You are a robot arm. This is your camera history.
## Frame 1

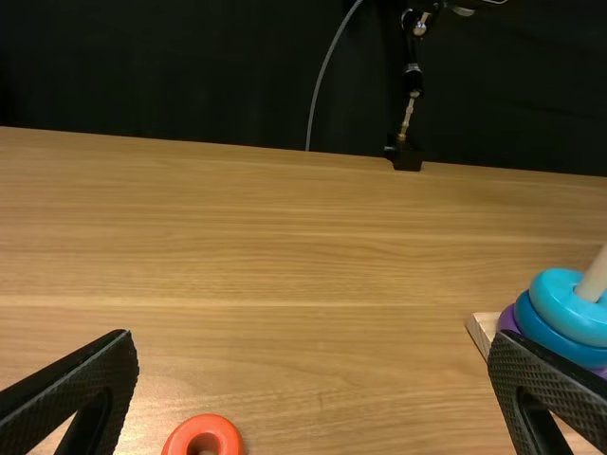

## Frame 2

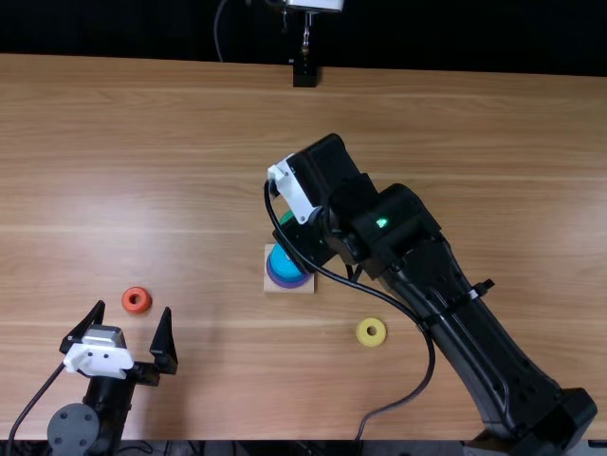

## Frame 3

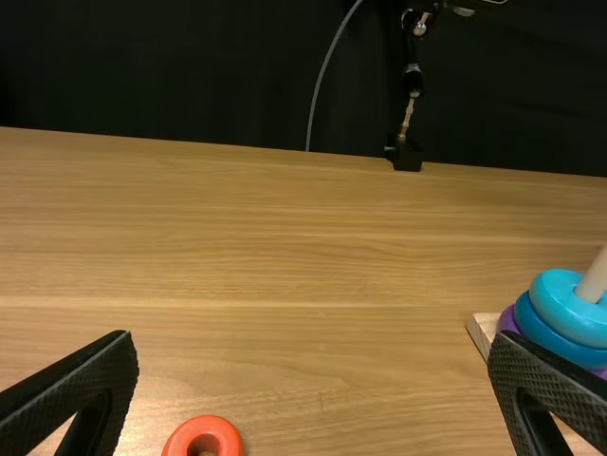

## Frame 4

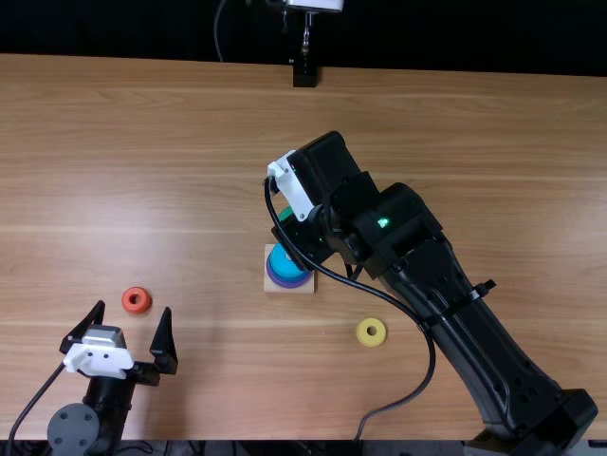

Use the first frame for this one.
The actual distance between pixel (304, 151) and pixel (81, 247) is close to 37.4 cm.
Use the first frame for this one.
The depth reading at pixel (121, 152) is 52.0 cm.
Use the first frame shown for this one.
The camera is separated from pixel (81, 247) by 34.0 cm.
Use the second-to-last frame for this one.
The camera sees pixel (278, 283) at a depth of 33.9 cm.
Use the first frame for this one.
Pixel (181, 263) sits 34.2 cm from the camera.
